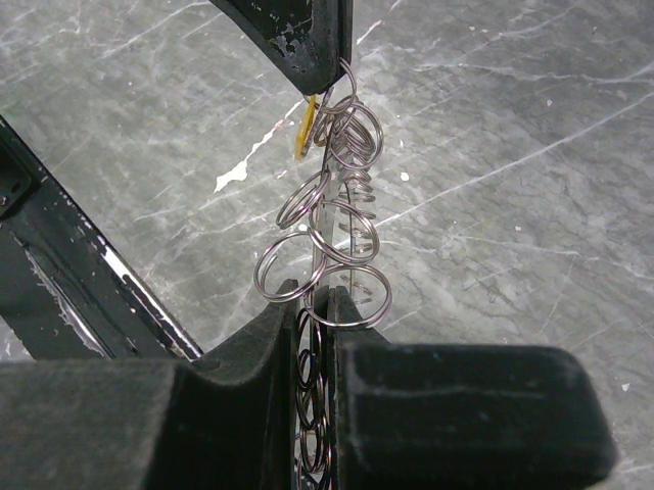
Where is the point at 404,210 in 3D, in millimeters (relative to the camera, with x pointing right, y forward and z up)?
(57, 330, 26)

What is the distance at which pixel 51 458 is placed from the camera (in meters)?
0.029

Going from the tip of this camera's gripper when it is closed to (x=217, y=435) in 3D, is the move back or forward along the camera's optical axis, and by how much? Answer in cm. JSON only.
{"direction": "back", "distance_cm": 10.0}

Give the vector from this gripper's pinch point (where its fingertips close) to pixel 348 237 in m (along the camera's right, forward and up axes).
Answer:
(0.015, 0.179, 0.021)

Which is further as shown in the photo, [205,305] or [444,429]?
[205,305]

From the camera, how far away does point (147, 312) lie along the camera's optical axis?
1.155ft

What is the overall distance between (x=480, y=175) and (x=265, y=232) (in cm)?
18.5

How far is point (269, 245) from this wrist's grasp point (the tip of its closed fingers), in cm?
20.2

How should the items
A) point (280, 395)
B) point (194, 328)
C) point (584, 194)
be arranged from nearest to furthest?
point (280, 395)
point (584, 194)
point (194, 328)

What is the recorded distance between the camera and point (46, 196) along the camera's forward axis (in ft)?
1.273

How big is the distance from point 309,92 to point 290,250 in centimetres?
23.2

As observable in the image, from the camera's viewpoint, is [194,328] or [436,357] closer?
[436,357]

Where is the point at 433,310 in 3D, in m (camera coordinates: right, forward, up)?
(0.077, 0.314, -0.054)

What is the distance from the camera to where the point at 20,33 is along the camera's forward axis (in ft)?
1.405

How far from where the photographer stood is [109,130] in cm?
39.0

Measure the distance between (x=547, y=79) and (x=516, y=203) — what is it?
0.361 ft

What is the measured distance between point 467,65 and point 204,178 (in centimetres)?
25.1

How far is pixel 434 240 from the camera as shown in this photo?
0.322 meters

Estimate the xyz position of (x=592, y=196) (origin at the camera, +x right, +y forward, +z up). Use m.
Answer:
(0.200, 0.309, 0.035)

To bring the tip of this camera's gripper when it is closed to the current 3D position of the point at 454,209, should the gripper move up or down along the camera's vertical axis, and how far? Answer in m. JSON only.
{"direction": "up", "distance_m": 0.043}

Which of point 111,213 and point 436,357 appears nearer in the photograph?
point 436,357

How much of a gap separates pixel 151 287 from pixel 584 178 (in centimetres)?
37.2

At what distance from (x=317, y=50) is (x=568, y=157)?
0.284 metres

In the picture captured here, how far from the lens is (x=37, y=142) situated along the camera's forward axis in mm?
402

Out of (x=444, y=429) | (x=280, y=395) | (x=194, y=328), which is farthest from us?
(x=194, y=328)

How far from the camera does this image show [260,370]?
6.8cm

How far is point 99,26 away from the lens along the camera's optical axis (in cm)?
41.3
